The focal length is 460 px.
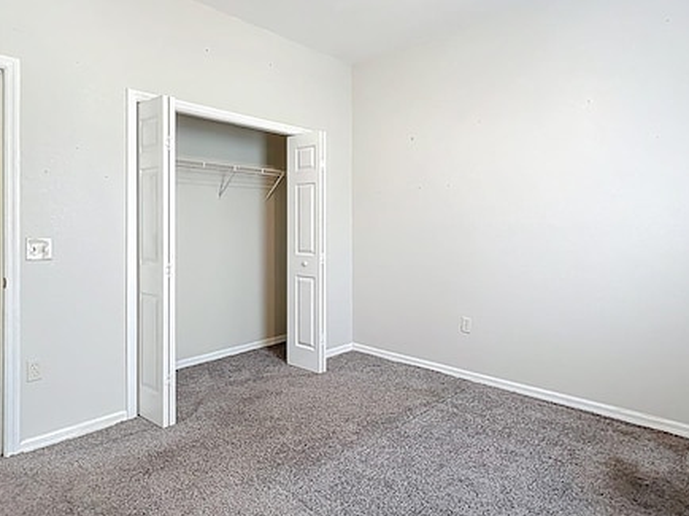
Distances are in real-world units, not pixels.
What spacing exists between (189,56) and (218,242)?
68.2 inches

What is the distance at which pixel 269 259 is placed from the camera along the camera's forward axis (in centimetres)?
483

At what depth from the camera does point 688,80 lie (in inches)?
102

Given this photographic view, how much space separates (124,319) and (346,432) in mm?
1566

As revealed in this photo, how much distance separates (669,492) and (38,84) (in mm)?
3853

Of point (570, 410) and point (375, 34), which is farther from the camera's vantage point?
point (375, 34)

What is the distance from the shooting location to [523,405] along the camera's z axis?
3.25 metres

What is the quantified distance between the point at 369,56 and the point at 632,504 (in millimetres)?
3826

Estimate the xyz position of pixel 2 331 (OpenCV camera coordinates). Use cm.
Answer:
(-184, 38, 257)

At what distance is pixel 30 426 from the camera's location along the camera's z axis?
8.68 ft

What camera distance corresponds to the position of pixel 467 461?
2510mm

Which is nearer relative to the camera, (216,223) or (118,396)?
(118,396)

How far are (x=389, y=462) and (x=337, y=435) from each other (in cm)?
42

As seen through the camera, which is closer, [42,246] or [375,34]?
[42,246]

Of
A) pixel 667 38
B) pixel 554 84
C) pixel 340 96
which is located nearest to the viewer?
pixel 667 38

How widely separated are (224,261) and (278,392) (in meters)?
1.51

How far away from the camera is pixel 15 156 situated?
252cm

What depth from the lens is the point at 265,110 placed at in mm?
3763

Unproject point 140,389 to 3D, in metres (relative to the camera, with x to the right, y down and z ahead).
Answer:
(-1.32, 0.84, 3.09)

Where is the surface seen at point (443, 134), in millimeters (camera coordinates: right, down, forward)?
(835, -1046, 3794)

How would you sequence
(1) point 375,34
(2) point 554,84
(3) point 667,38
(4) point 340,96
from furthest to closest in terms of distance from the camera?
(4) point 340,96 > (1) point 375,34 > (2) point 554,84 > (3) point 667,38

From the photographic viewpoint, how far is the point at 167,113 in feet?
9.19

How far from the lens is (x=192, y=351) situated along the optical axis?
4219mm
